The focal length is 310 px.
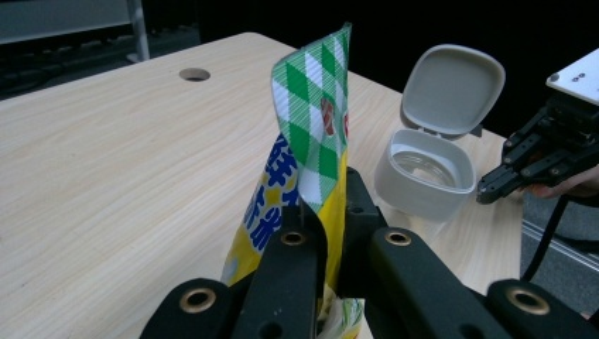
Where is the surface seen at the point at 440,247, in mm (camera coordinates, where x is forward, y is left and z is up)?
(322, -150, -83)

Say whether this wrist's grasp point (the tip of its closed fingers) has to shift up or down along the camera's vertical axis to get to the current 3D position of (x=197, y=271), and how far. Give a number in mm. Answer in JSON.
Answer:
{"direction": "down", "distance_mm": 80}

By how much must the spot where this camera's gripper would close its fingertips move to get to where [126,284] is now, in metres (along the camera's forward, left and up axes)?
(0.125, 0.145, -0.084)

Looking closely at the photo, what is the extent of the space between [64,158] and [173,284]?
0.197 metres

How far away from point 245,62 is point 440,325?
582mm

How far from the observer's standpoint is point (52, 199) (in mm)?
283

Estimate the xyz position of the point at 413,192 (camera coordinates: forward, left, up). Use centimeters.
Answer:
(24.0, -9.0, -1.9)

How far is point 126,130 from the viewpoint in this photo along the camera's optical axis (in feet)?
1.223

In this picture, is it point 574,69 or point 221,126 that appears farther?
point 221,126

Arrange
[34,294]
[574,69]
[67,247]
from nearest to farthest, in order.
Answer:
[34,294] < [67,247] < [574,69]

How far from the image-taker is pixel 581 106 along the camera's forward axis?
265mm

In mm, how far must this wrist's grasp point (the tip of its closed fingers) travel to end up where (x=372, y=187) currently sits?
273

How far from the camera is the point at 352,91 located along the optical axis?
0.560 meters

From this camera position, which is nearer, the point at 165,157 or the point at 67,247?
the point at 67,247

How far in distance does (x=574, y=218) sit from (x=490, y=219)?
1.467 metres

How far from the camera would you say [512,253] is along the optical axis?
1.098 ft

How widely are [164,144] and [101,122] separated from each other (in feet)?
0.295

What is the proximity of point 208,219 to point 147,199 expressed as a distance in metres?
0.065

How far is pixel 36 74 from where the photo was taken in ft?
5.356

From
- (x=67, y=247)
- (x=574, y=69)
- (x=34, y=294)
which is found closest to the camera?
(x=34, y=294)

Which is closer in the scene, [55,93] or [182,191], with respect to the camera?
[182,191]

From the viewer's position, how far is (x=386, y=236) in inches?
2.85

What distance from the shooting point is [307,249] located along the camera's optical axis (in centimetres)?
6.9

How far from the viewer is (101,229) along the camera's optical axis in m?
0.269

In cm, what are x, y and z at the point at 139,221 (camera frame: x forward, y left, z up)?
(28.2, 14.8, -4.8)

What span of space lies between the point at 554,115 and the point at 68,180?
47.8 centimetres

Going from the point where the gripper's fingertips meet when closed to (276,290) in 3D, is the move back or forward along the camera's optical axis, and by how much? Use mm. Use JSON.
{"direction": "back", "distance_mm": 56}
